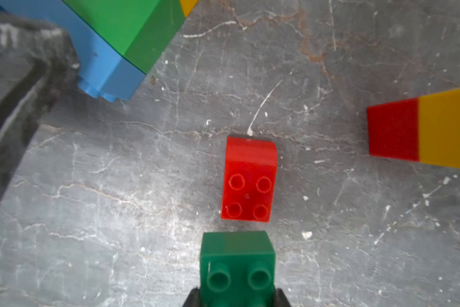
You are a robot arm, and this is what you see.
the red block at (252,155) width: 3.0 centimeters
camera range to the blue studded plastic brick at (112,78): 9.9 centimeters
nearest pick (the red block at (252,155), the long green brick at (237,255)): the long green brick
